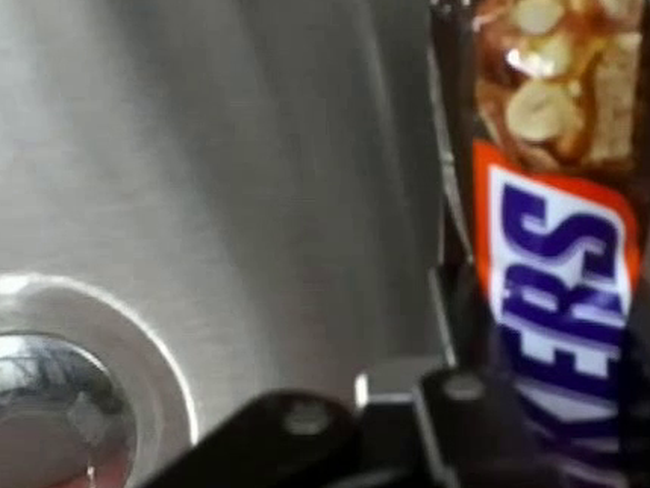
depth of the round drain near (25,429)
1. 44.4 cm 2. 22.4 cm 3. 31.6 cm 4. 62.4 cm

2.

The brown packet near (564,78) or point (126,470), which one's closer?
1. the brown packet near (564,78) 2. point (126,470)

1.

distance camera point (247,17)
1. 20.6 cm 2. 38.6 cm

1.

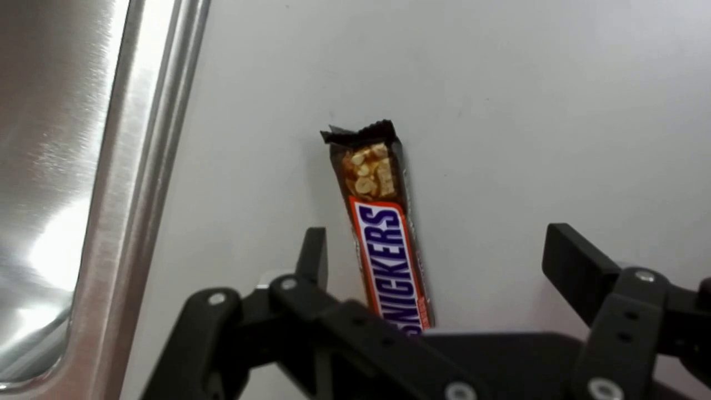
depth of the brown packet near (386,249)
1. 19.2 cm 2. 36.0 cm

1.

distance camera point (597,141)
1. 20.3 cm 2. 11.0 cm

1.

